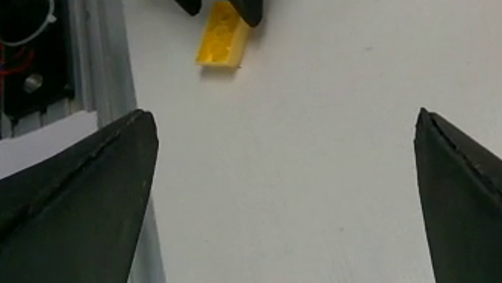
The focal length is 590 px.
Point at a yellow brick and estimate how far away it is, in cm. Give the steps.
Pixel: (227, 34)
Edges: (204, 30), (245, 43)
Size in the image = √((245 - 204)² + (43 - 30)²) = 43 px
Real size ≈ 3.7 cm
Distance from the camera = focal length × real size / size in the image = 590 × 3.7 / 43 = 50.8 cm
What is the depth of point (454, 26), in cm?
46.5
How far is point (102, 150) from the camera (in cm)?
11.2
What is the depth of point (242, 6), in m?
0.47
